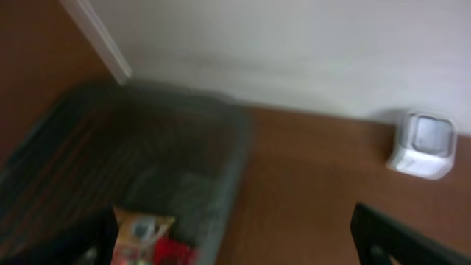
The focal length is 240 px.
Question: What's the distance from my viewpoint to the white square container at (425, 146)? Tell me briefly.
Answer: I'd estimate 51.7 centimeters.

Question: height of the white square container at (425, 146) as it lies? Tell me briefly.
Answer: It's 9.1 centimeters tall.

